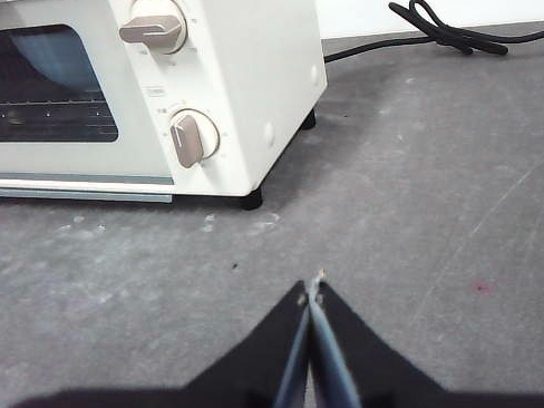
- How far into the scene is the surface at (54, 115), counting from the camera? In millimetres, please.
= 395
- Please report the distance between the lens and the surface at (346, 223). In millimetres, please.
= 364
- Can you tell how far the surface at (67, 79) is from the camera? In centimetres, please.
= 36.8
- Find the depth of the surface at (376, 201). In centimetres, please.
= 37.9
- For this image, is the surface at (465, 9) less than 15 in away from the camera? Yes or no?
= No.
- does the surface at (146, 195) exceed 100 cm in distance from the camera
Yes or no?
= No.
